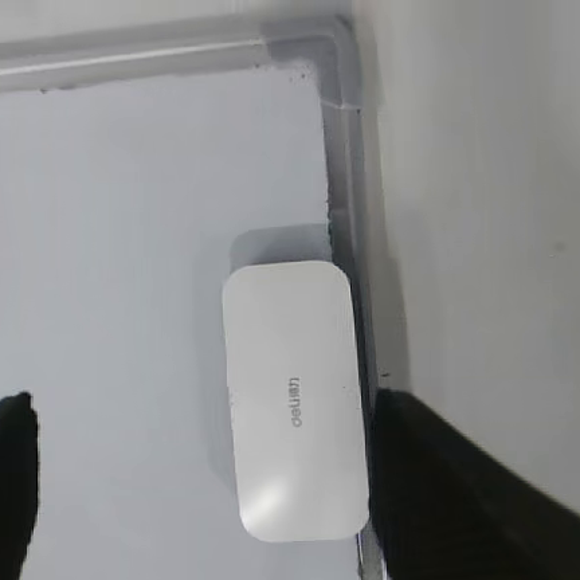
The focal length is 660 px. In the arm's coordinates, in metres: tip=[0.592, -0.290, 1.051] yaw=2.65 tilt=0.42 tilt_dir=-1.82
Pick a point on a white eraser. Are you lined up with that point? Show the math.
White eraser: at (293, 381)
Where the gripper would land: (236, 340)
Gap right in the image ≈ 0.027 m
Gap up in the image ≈ -0.018 m
Image right, in the arm's axes = (cos(yaw), sin(yaw)) = (cos(2.65), sin(2.65)) = (-0.882, 0.472)
Image up, in the arm's axes = (-sin(yaw), cos(yaw)) = (-0.472, -0.882)
Move = gap right × image right + gap up × image up = 0.027 × (-0.882, 0.472) + (-0.018) × (-0.472, -0.882) = (-0.015, 0.029) m
New position = tip + move = (0.592, -0.290) + (-0.015, 0.029) = (0.577, -0.261) m
Distance to move = √((-0.015)² + 0.029²) = 0.033 m
Lined up (within 0.02 m)? 0.033 ≥ 0.02, so no
